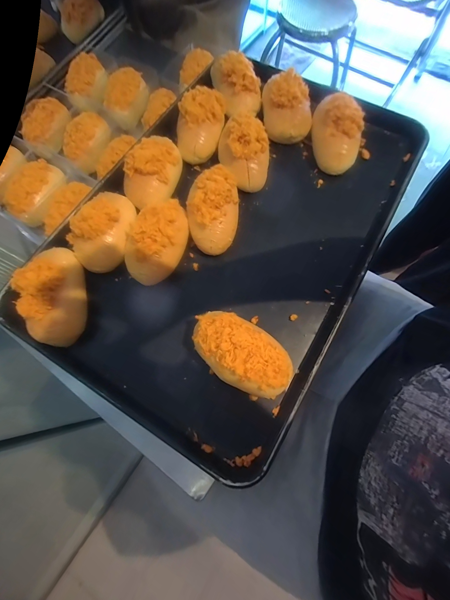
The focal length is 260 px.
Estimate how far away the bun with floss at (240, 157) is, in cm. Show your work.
Endpoints: (243, 112), (243, 191)
Real size ≈ 12.2 cm
Size in pixels = 191 - 112 = 79 px
Distance from the camera = focal length · real size / size in pixels = 260 · 12.2 / 79 = 40.2 cm
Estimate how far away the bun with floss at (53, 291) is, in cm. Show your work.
Endpoints: (56, 247), (55, 347)
Real size ≈ 12.5 cm
Size in pixels = √((56 - 55)² + (347 - 247)²) = 100 px
Distance from the camera = focal length · real size / size in pixels = 260 · 12.5 / 100 = 32.5 cm
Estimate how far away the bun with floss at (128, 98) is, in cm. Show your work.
Endpoints: (127, 66), (127, 131)
Real size ≈ 13.2 cm
Size in pixels = 131 - 66 = 65 px
Distance from the camera = focal length · real size / size in pixels = 260 · 13.2 / 65 = 52.8 cm
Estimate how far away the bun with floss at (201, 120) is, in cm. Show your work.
Endpoints: (203, 85), (197, 165)
Real size ≈ 13.0 cm
Size in pixels = √((203 - 197)² + (165 - 85)²) = 80 px
Distance from the camera = focal length · real size / size in pixels = 260 · 13.0 / 80 = 42.2 cm
